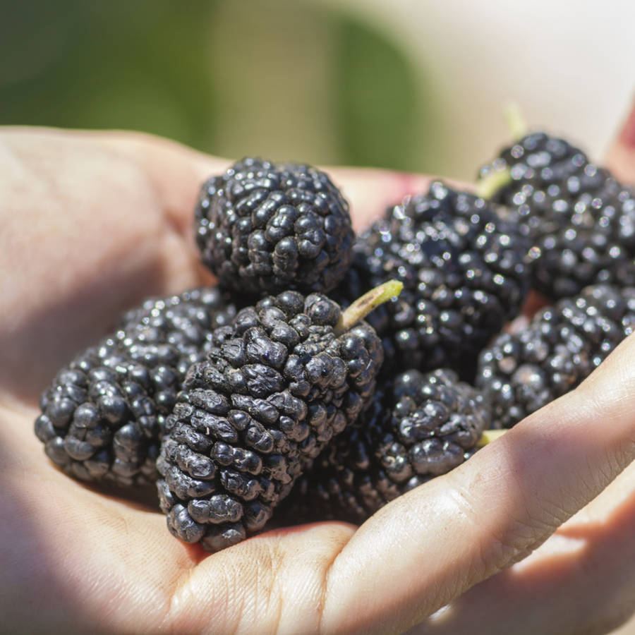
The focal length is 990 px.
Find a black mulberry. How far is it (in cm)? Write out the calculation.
Location: (261, 414)
Endpoints: (174, 535), (339, 308)
Size in the image = sqrt((339 - 174)**2 + (535 - 308)**2) = 281 px
Real size ~ 2.6 cm
Distance = focal length * real size / size in the image = 990 * 2.6 / 281 = 9.2 cm
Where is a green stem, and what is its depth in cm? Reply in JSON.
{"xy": [367, 304], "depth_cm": 9.5}
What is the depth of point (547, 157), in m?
0.123
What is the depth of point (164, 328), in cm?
10.3
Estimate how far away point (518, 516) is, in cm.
8.7
